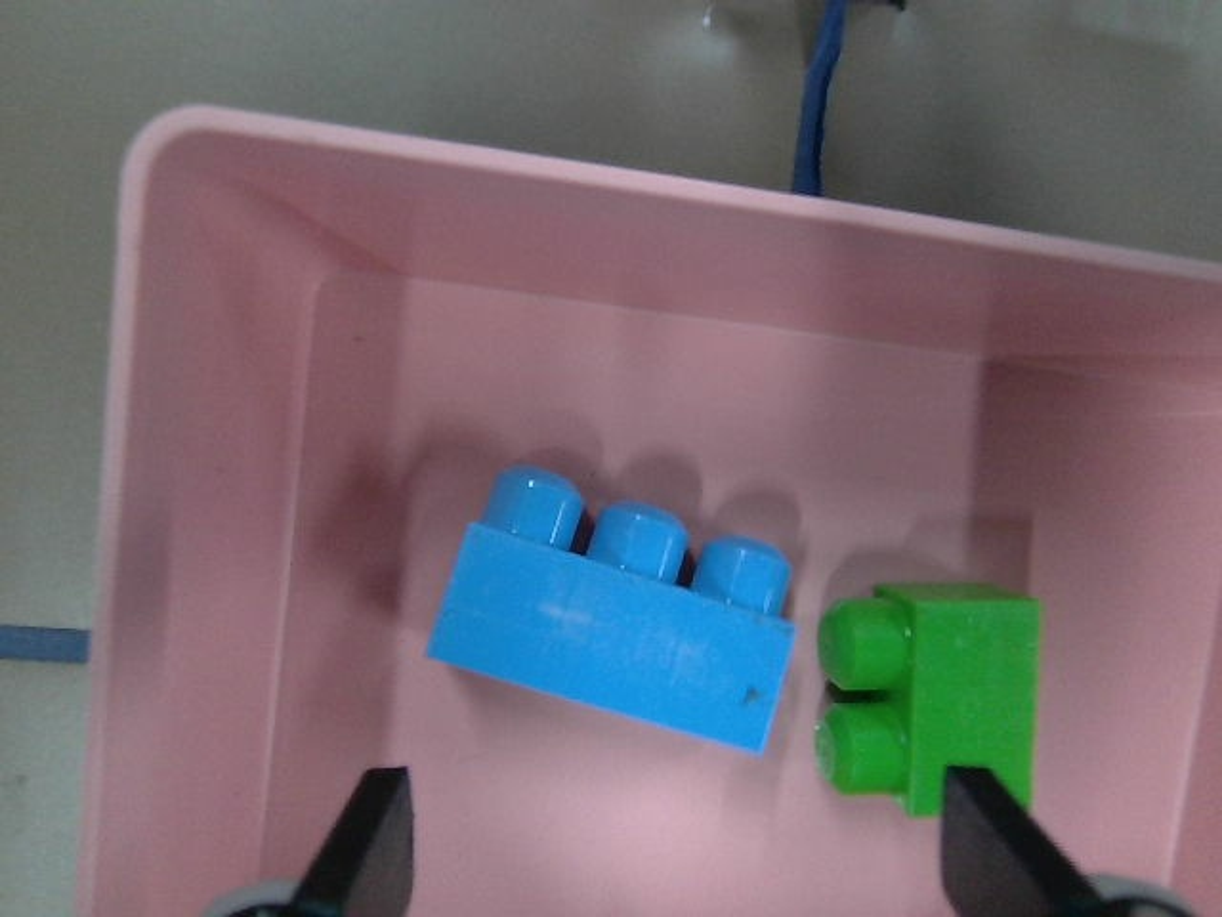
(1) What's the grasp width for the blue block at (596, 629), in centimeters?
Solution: 5.6 centimeters
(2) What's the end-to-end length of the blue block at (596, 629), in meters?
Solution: 0.093 meters
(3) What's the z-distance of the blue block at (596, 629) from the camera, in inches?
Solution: 9.4 inches
